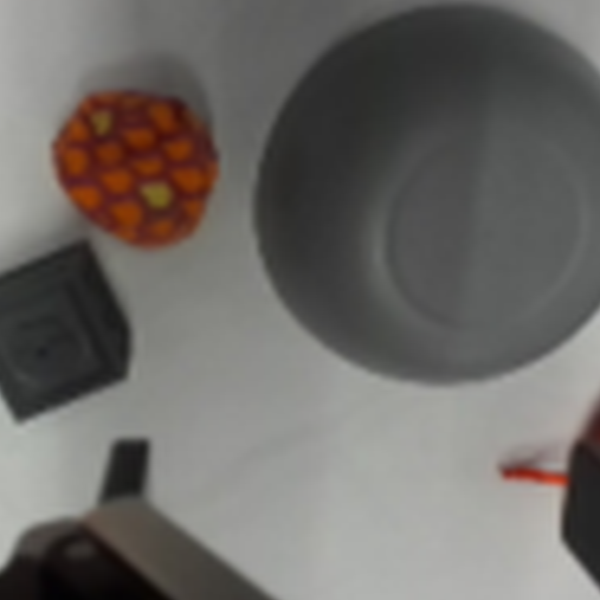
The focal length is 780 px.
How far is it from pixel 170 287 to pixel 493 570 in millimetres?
249

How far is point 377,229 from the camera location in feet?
1.078

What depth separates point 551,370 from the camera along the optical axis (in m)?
0.425

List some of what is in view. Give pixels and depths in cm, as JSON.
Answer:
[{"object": "orange-red patterned ball", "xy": [138, 158], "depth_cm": 31.9}, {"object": "small dark grey cube", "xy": [48, 325], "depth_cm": 32.8}, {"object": "large matte grey dome-shaped bowl", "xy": [448, 196], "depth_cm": 32.7}]

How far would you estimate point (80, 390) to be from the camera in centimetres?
33.5

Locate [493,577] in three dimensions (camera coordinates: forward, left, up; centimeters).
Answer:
(45.6, -11.0, -16.1)

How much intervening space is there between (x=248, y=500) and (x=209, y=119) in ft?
0.661

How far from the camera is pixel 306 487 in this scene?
423 millimetres

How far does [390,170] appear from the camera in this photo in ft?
1.066

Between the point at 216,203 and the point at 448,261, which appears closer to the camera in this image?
the point at 448,261

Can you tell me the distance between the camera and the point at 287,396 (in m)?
0.407

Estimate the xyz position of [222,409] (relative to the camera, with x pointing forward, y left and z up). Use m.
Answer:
(0.403, 0.041, -0.058)

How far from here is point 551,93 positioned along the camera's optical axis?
33.1 cm

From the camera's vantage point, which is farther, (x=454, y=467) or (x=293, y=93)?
(x=454, y=467)

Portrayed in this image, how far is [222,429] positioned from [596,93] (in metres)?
0.230

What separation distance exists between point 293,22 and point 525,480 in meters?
0.269

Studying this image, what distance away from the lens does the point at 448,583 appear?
45.4 centimetres

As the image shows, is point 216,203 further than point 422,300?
Yes
